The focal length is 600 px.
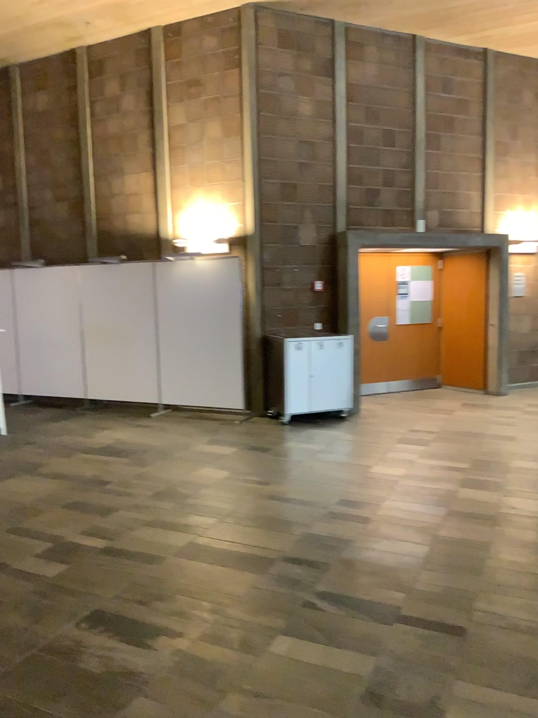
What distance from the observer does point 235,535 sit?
3.72 m

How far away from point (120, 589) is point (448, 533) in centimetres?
196

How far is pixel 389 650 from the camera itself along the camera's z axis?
2.50 m

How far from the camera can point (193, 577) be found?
3180 mm

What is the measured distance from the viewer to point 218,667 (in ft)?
7.92

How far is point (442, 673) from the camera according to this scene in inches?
92.4

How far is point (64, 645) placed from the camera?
260 centimetres

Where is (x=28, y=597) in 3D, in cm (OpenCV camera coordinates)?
(-122, 121, 302)

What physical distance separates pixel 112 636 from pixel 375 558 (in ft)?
4.86

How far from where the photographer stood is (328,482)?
4.72 metres

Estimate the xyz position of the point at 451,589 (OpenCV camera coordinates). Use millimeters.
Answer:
(906, 1161, 3000)

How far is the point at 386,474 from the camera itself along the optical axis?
4.88 metres

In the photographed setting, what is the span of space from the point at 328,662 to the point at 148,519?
1.91 m

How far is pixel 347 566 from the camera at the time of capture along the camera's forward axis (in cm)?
328

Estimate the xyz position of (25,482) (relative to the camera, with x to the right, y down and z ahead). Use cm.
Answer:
(-200, 102, 490)
